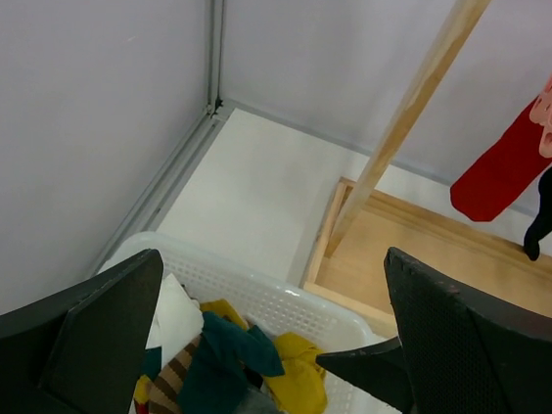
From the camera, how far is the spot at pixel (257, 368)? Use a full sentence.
In camera coordinates, the spot at pixel (257, 368) has a depth of 45.9 cm.

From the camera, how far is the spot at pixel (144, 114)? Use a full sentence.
In camera coordinates, the spot at pixel (144, 114) has a depth of 59.9 cm.

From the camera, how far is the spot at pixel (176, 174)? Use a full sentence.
In camera coordinates, the spot at pixel (176, 174) has a depth of 72.2 cm.

